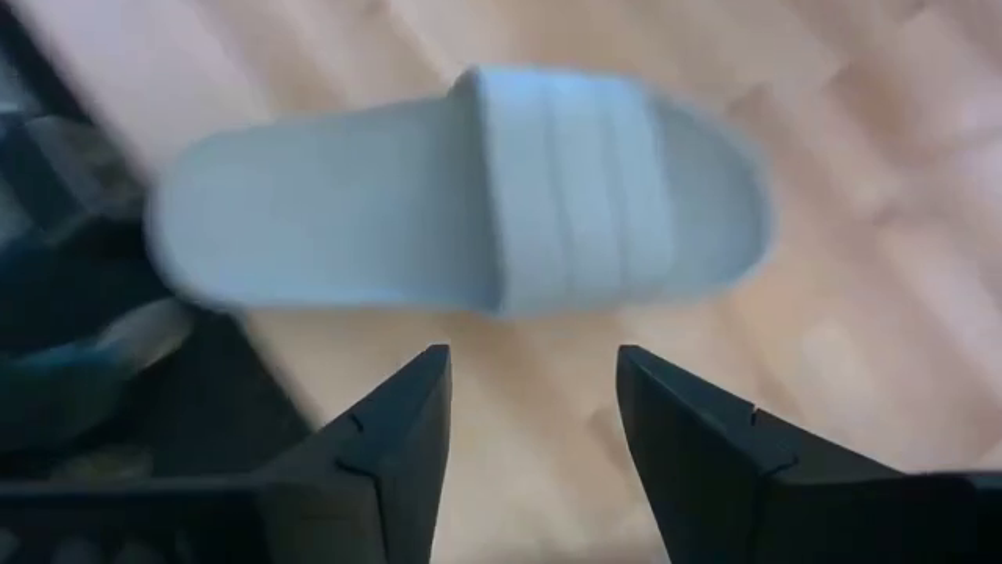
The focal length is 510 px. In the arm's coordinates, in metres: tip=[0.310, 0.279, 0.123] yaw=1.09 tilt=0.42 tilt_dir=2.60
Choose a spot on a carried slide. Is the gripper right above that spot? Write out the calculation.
Carried slide: at (534, 195)
Going straight down, the gripper lands at: (514, 340)
Offset right in the picture ~ 0.003 m
Offset up in the picture ~ 0.053 m
Picture right, in the arm's axes = (cos(yaw), sin(yaw)) = (cos(1.09), sin(1.09)) = (0.462, 0.887)
Picture up, in the arm's axes = (-sin(yaw), cos(yaw)) = (-0.887, 0.462)
Move = offset right * picture right + offset up * picture up = 0.003 * (0.462, 0.887) + 0.053 * (-0.887, 0.462) = (-0.046, 0.027) m
New position = tip + move = (0.310, 0.279) + (-0.046, 0.027) = (0.264, 0.306) m
Distance to move = sqrt((-0.046)**2 + 0.027**2) = 0.053 m
Lined up (within 0.02 m)? 0.053 >= 0.02, so no
